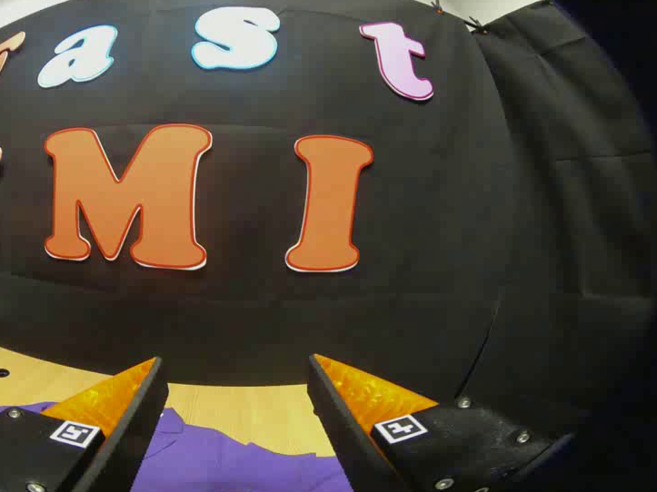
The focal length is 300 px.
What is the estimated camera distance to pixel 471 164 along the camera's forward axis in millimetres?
662

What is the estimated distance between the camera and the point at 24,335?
41.3cm

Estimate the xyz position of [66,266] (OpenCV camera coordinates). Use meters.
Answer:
(-0.529, 0.057, 0.423)

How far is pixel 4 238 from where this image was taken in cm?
34.4

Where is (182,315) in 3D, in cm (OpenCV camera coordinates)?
(-29.6, 17.1, 54.1)

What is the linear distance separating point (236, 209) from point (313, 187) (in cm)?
15.2

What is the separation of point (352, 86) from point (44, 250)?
0.777 metres

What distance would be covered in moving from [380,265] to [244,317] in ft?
1.046

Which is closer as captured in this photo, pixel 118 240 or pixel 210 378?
pixel 118 240

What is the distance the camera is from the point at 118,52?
1.185 ft

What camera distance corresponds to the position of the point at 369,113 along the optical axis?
1.812 feet

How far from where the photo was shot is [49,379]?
1.319 feet

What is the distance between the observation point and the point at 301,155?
1.713 ft

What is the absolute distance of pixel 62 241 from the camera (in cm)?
40.3

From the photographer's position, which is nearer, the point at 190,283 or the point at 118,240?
the point at 118,240

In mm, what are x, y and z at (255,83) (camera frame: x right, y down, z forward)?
(-113, -351, 468)

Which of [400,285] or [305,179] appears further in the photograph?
[400,285]

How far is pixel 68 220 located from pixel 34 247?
0.437 feet

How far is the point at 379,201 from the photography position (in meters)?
0.603

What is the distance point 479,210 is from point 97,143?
888 millimetres

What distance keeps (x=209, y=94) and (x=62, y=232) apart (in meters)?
0.437
